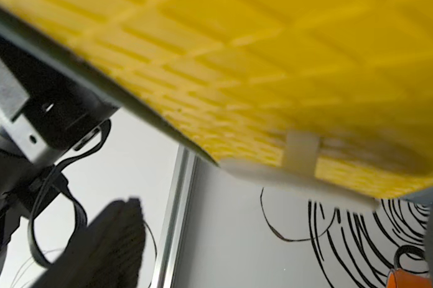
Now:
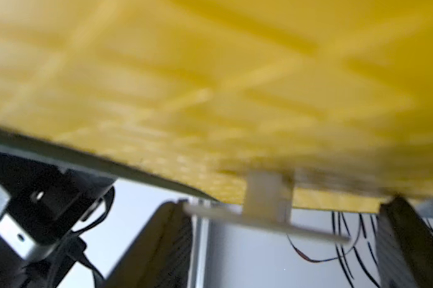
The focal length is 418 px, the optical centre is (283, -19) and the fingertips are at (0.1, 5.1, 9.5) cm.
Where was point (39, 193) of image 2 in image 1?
[49, 105]
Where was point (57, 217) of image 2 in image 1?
[67, 128]
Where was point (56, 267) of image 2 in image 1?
[42, 195]
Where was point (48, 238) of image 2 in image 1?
[59, 142]
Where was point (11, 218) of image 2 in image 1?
[26, 119]
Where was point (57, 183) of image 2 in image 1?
[70, 96]
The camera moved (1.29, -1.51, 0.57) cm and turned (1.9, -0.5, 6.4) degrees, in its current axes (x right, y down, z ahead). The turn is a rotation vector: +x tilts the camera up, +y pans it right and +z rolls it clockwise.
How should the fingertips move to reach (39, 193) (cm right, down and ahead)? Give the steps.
Same point in image 1: (49, 105)
Lens distortion: small, but non-square pixels can throw off triangulation
Depth ~ 14.8 cm
Right of the camera ~ -8.7 cm
Down from the camera ~ 7.0 cm
Offset = (right, down, depth) - fingertips = (-8.7, 7.0, 14.8) - (0.1, 5.1, 9.5) = (-8.8, 1.9, 5.3) cm
Is that point where the fingertips would close? no
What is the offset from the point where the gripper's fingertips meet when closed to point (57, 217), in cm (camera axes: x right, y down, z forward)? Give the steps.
Same point in image 1: (67, 128)
Lens distortion: small, but non-square pixels can throw off triangulation
Depth ~ 14.7 cm
Right of the camera ~ -8.0 cm
Down from the camera ~ 7.8 cm
Offset = (right, down, depth) - fingertips = (-8.0, 7.8, 14.7) - (0.1, 5.1, 9.5) = (-8.1, 2.7, 5.2) cm
Is that point where the fingertips would close? no
